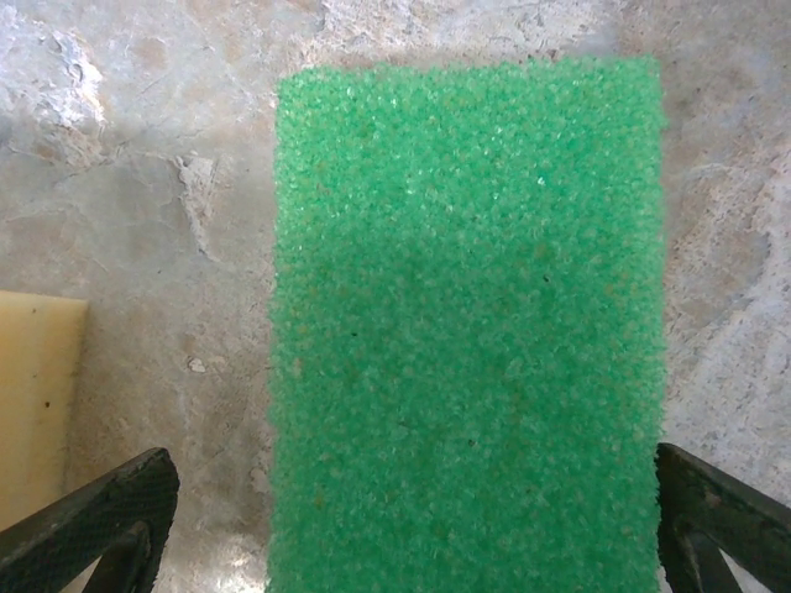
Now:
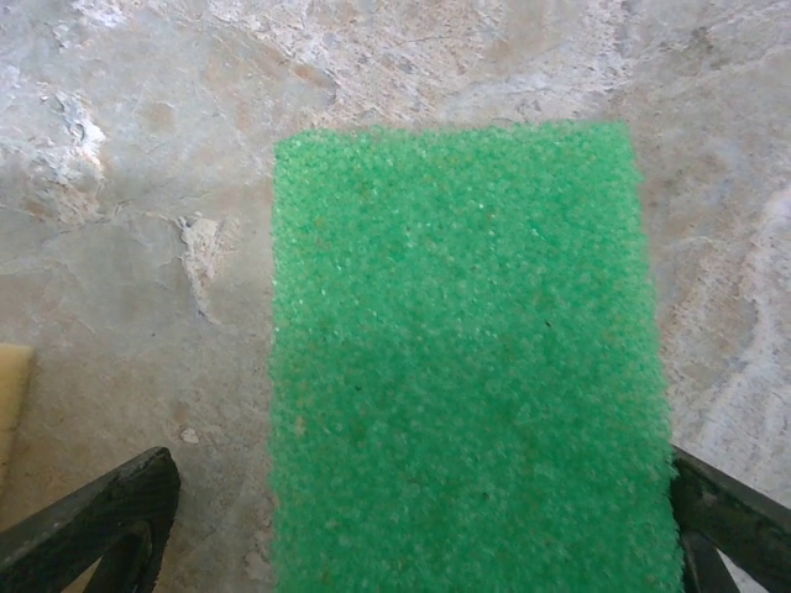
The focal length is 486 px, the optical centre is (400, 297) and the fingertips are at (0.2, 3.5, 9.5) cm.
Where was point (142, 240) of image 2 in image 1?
[144, 180]
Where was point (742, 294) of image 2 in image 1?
[755, 226]
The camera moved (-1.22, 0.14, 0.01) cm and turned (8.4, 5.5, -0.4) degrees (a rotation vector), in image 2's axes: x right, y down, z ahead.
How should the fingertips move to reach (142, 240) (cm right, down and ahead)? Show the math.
Same point in image 1: (144, 180)
Lens distortion: small
Corrected for the turn = (144, 180) rotated by (-8.4, -5.5, 0.4) degrees = (89, 247)
Parallax in x = 89 - 142 = -53 px
Pixels from centre = 89 - 400 = -311 px
Depth = (focal length × move right - pixels from centre × move ahead) / parallax = (486 × (-1.22) - (-311) × 0.01) / (-53) = (-592.92 - (-3.11)) / (-53) = -589.81 / (-53) = 11.1 cm
Right of the camera = (x - centre x) × depth / focal length = (142 - 400) × 11.1 / 486 = -5.9 cm
Down from the camera = (y - centre y) × depth / focal length = (240 - 297) × 11.1 / 486 = -1.3 cm
Offset = (right, down, depth) - fingertips = (-5.9, -1.3, 11.1) - (0.2, 3.5, 9.5) = (-6.1, -4.8, 1.6) cm
Between the fingers? no
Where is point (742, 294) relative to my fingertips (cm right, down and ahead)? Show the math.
Same point in image 1: (755, 226)
Lens distortion: small
Corrected for the turn = (755, 226) rotated by (-8.4, -5.5, 0.4) degrees = (685, 302)
Parallax in x = 685 - 742 = -57 px
Pixels from centre = 685 - 400 = 285 px
Depth = (focal length × move right - pixels from centre × move ahead) / parallax = (486 × (-1.22) - 285 × 0.01) / (-57) = (-592.92 - 2.85) / (-57) = -595.77 / (-57) = 10.5 cm
Right of the camera = (x - centre x) × depth / focal length = (742 - 400) × 10.5 / 486 = 7.4 cm
Down from the camera = (y - centre y) × depth / focal length = (294 - 297) × 10.5 / 486 = -0.1 cm
Offset = (right, down, depth) - fingertips = (7.4, -0.1, 10.5) - (0.2, 3.5, 9.5) = (7.2, -3.6, 1.0) cm
Between the fingers? no
